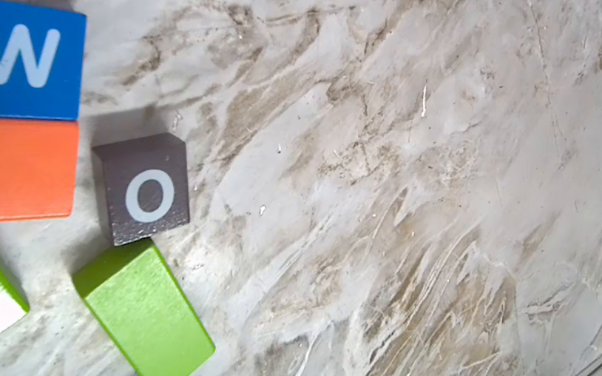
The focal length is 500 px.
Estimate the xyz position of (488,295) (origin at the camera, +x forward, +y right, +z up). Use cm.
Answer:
(38.7, 14.0, -7.4)

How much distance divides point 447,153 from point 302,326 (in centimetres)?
12.6

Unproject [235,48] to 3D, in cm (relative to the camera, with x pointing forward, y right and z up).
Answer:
(19.0, -2.6, 5.1)

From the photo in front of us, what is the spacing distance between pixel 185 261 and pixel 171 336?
2.8cm

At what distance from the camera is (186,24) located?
6.87 inches

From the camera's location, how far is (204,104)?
189mm

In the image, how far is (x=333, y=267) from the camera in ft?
0.873

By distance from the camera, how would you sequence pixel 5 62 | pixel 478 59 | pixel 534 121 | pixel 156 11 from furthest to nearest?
1. pixel 534 121
2. pixel 478 59
3. pixel 156 11
4. pixel 5 62

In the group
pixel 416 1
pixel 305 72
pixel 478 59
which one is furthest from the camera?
pixel 478 59

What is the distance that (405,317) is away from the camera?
32.4cm

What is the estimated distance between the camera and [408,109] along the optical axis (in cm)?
26.5

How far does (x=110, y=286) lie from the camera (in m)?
0.173

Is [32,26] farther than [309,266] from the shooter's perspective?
No

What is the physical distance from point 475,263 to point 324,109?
0.630 feet

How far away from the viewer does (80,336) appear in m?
0.189

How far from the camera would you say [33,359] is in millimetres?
181

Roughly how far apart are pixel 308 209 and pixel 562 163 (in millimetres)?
258

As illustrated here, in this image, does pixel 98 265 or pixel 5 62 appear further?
pixel 98 265

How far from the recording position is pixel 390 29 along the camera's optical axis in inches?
9.36

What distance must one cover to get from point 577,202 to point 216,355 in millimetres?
351

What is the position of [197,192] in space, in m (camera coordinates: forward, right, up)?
(0.200, -0.042, -0.001)

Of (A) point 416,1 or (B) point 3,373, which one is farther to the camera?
(A) point 416,1

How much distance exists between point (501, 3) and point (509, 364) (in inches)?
11.83
